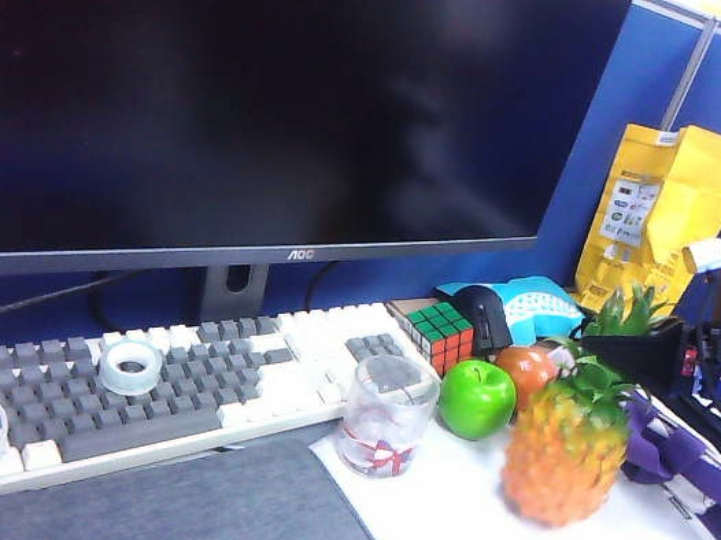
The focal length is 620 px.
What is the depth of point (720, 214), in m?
0.801
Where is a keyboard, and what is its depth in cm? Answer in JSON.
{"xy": [162, 377], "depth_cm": 53.8}
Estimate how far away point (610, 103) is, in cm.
83.3
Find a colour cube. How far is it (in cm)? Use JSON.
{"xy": [433, 333], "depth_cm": 67.9}
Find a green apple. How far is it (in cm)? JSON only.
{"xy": [477, 399], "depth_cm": 62.8}
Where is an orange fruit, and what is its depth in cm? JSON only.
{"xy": [527, 372], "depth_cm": 68.5}
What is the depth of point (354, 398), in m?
0.546
